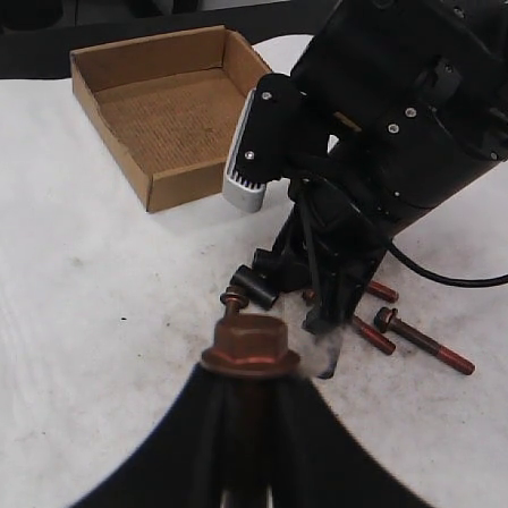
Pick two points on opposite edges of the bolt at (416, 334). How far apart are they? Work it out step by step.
Real size ≈ 7.4 cm
Edges: (377, 315), (473, 364)
Apparent size = √((473 − 377)² + (364 − 315)²) = 108 px
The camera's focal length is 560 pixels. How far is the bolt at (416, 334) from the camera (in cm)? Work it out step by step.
Distance = focal length × real size / apparent size = 560 × 7.4 / 108 = 38.4 cm
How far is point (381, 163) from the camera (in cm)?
28.3
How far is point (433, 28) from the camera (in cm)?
24.1
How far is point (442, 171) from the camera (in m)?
0.27
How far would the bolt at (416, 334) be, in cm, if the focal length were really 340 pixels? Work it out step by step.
Distance = focal length × real size / apparent size = 340 × 7.4 / 108 = 23.3 cm
